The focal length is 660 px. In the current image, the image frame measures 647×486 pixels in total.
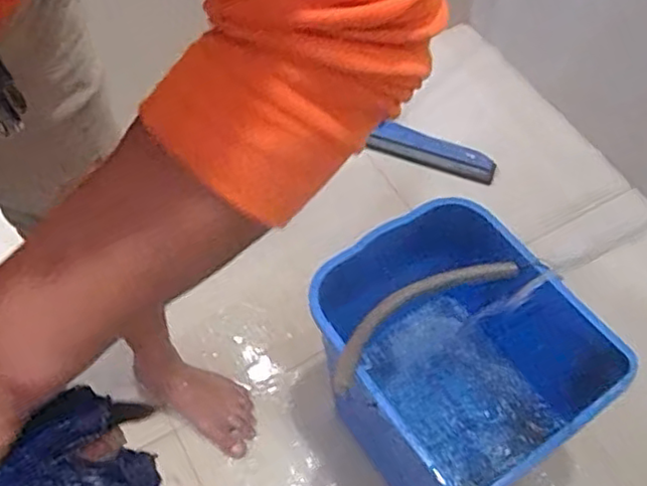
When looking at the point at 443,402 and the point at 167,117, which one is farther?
the point at 443,402

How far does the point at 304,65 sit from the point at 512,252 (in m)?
0.702

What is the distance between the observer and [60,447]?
0.318 m

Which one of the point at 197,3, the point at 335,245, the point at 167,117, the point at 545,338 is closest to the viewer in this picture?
the point at 167,117

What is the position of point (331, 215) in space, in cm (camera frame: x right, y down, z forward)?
(1.6, -5.3, 129.8)

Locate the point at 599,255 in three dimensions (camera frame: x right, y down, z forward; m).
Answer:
(0.528, 0.023, 1.249)

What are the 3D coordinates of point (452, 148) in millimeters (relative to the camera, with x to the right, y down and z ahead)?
(269, -198, 1381)

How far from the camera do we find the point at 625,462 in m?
1.016

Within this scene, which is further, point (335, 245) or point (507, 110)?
point (507, 110)

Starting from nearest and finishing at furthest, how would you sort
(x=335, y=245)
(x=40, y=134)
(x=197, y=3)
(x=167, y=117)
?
(x=167, y=117) < (x=40, y=134) < (x=197, y=3) < (x=335, y=245)

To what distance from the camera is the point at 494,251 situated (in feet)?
3.052

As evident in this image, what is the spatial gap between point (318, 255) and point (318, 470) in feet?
1.315

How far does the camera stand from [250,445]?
105.6 cm

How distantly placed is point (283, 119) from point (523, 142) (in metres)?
1.202

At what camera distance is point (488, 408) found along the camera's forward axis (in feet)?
3.288

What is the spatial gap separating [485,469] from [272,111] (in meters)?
0.826

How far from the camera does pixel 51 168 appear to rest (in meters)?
0.654

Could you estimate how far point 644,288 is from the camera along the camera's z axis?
3.931ft

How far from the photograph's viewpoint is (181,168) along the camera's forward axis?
290 millimetres

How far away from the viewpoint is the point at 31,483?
303 mm

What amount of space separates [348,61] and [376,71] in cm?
1.4

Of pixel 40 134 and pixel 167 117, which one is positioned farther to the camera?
pixel 40 134

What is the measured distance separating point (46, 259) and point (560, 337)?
2.534ft
